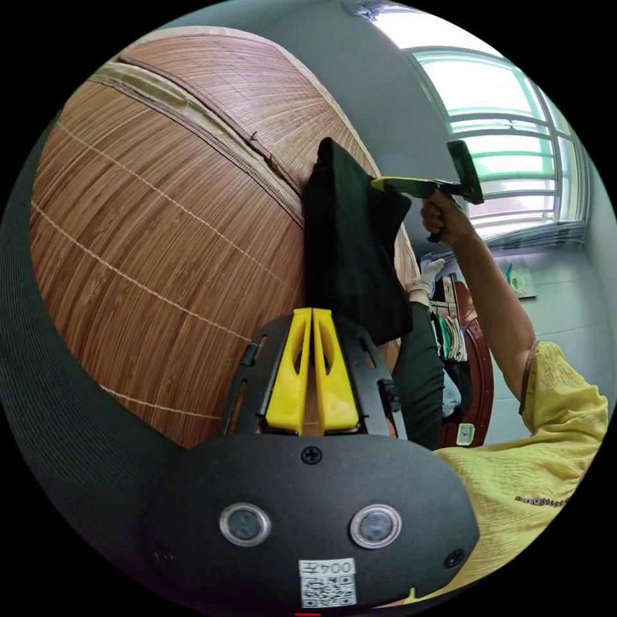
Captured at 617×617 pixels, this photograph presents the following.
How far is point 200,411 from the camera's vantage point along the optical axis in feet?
0.408

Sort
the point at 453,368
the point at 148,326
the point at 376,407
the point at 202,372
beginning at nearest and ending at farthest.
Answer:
the point at 376,407
the point at 148,326
the point at 202,372
the point at 453,368

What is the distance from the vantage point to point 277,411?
2.52 inches

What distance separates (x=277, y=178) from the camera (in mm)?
200

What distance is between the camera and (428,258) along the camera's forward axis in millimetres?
1959

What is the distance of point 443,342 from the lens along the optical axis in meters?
1.174

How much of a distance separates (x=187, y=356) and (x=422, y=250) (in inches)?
104.16

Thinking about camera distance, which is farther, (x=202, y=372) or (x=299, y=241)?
(x=299, y=241)

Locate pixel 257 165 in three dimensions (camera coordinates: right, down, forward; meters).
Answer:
(-0.063, -0.179, 0.170)

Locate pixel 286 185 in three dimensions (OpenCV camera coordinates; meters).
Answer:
(-0.032, -0.180, 0.216)

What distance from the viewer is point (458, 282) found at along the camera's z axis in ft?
5.968

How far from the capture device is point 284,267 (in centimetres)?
19.8

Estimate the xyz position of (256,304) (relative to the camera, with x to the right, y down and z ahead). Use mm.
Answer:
(-52, -9, 171)

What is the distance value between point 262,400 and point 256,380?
10 millimetres

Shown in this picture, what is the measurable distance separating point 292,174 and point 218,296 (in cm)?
21.8

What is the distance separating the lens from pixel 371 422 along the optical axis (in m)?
0.059

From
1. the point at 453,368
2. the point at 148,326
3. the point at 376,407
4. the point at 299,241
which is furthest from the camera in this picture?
the point at 453,368

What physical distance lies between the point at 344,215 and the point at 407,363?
0.539 meters

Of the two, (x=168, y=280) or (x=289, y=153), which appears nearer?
(x=168, y=280)

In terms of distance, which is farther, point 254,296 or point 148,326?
point 254,296

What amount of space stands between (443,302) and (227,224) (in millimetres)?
2236

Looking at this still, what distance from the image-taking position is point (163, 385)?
104mm

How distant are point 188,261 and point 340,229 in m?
0.170
